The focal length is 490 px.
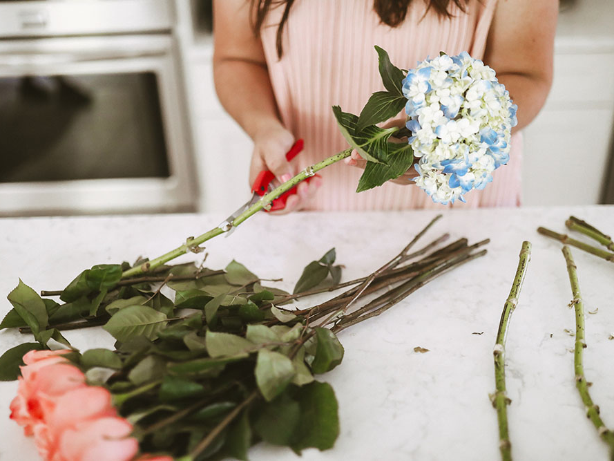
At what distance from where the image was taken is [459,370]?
1.69 ft

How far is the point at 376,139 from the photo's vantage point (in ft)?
1.76

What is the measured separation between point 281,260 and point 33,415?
0.39 meters

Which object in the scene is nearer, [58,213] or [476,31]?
[476,31]

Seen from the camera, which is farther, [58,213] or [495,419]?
[58,213]

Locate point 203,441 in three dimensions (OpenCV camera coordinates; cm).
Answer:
(-8, 16, 38)

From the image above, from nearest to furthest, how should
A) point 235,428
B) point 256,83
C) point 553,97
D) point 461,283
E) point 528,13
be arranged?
point 235,428 < point 461,283 < point 528,13 < point 256,83 < point 553,97

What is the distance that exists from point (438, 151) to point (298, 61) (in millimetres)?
569

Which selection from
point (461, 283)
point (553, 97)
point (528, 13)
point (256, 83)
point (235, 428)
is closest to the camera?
point (235, 428)

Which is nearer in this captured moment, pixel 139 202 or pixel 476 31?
pixel 476 31

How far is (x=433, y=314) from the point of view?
0.60m

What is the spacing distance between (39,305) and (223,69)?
62 centimetres

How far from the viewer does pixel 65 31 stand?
1767 mm

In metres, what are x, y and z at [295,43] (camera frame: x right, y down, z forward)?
(-0.02, -0.36, 0.96)

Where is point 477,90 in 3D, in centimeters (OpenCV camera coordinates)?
(17, -14, 47)

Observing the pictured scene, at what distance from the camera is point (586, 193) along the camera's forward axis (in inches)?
77.1

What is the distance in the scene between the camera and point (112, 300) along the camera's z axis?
1.99 feet

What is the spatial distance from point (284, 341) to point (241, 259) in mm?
287

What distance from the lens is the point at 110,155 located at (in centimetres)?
193

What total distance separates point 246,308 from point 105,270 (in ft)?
0.62

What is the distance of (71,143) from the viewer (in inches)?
75.1

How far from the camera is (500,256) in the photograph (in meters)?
0.71

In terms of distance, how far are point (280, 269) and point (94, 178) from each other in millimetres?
1542
